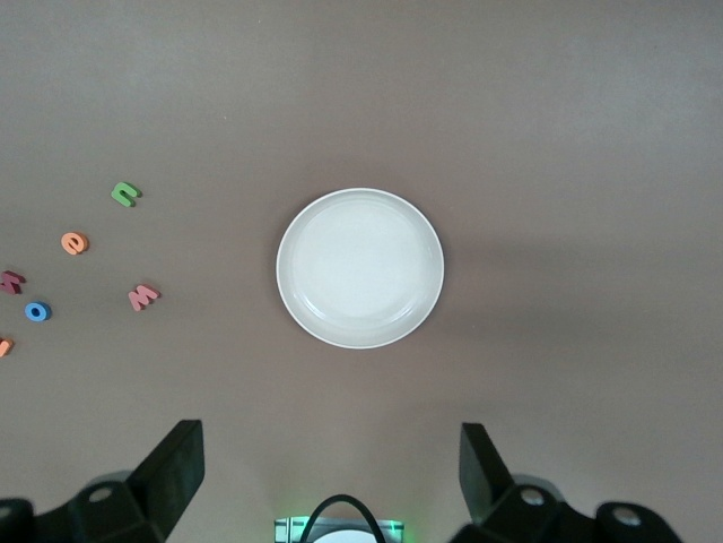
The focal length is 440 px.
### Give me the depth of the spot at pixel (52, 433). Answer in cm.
The camera is 60.0 centimetres from the spot at pixel (52, 433).

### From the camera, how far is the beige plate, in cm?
Depth: 53.7 centimetres.

